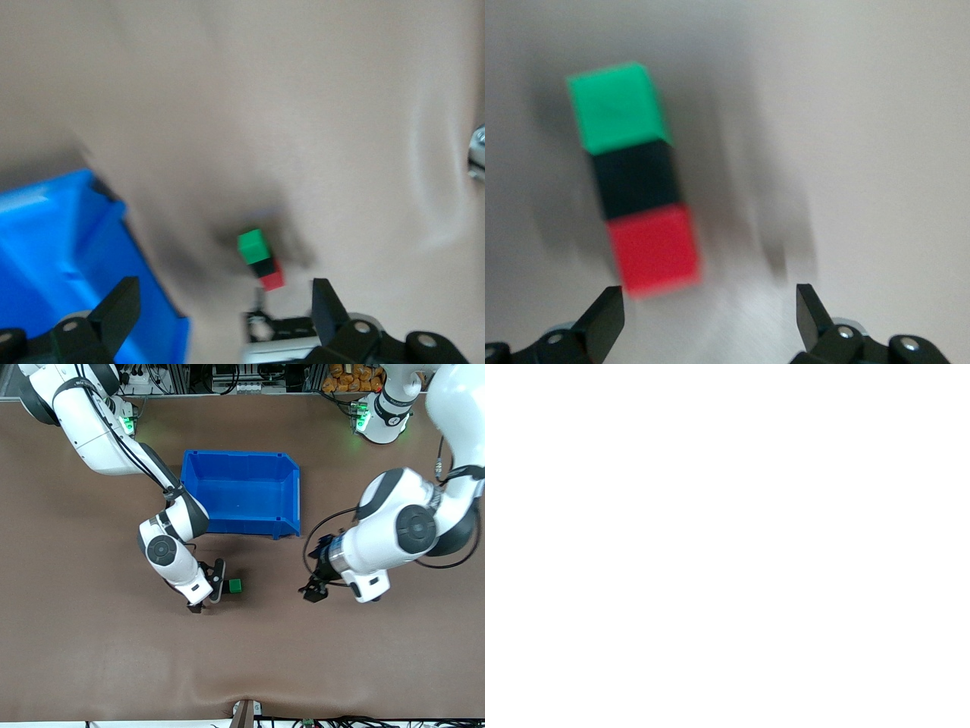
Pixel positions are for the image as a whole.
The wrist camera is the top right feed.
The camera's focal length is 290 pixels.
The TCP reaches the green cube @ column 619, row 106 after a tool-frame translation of 3.8 centimetres to the left, 9.7 centimetres up and 2.2 centimetres back.
